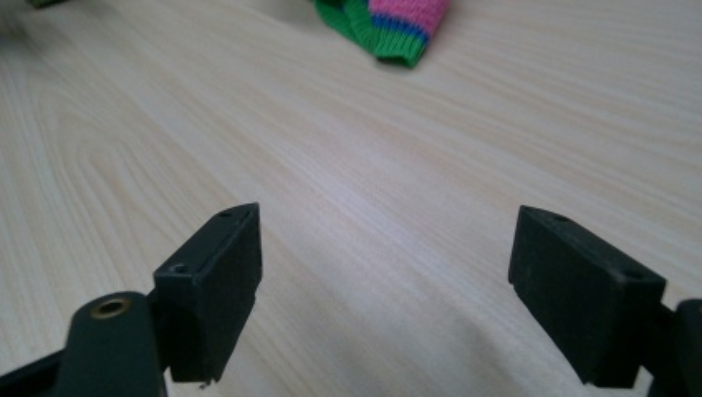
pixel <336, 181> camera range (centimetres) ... 16.6
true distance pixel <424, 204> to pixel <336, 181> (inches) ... 1.6
